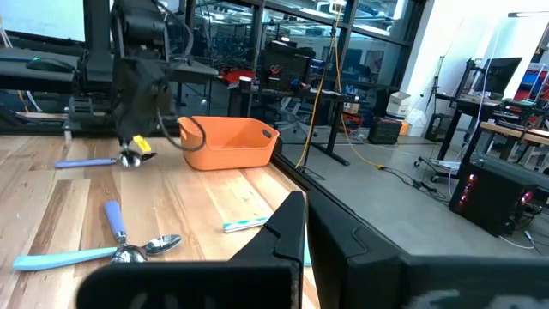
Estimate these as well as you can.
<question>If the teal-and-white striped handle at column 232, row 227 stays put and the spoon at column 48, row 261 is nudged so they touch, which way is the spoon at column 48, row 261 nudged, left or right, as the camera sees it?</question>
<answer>right</answer>
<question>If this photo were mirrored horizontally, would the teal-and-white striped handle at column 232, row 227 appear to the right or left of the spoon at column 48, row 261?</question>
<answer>left</answer>
